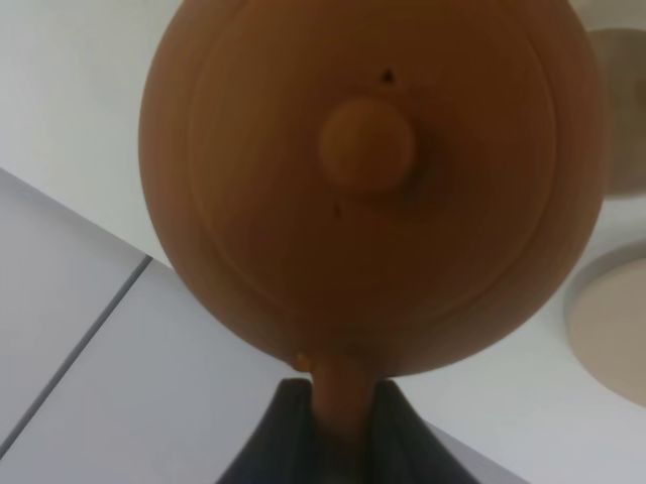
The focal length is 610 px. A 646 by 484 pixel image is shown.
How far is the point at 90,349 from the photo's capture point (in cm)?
31.7

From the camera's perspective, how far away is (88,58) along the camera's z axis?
238 millimetres

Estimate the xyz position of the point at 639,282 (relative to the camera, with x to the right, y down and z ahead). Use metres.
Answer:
(0.110, 0.015, 0.214)

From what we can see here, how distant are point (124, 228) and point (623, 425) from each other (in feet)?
0.853

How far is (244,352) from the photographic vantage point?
34.3 centimetres

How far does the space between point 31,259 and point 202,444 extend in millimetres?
129

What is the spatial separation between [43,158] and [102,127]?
0.153 feet

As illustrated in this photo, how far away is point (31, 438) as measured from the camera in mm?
296

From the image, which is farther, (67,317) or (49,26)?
(67,317)

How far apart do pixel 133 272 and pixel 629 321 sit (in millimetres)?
242

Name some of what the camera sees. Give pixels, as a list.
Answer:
- round terracotta-orange clay teapot (365, 202)

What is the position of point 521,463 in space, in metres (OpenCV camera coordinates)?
(0.111, 0.124, 0.345)

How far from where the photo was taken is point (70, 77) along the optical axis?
0.813 feet

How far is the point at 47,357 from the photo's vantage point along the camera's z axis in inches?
12.15

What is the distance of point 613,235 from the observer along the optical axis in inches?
8.48

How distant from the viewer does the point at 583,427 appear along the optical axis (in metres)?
0.298

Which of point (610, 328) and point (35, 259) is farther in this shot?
point (35, 259)
